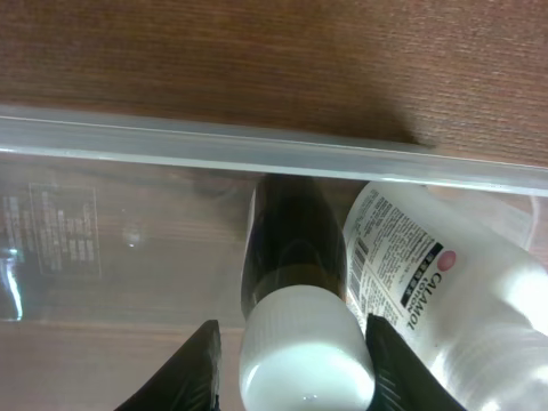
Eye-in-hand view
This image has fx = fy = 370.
(1) How far does the hand have to reach forward to get level with the white bottle @ (456,285) in inches?
Solution: approximately 0.5 inches
(2) How far are the tips of the gripper jaws from the white cap in inches?
Solution: approximately 0.8 inches
(3) Distance and direction, both horizontal and vertical, from the gripper's aim to the white bottle @ (456,285) in inches?
Solution: 1.9 inches to the right and 0.3 inches up
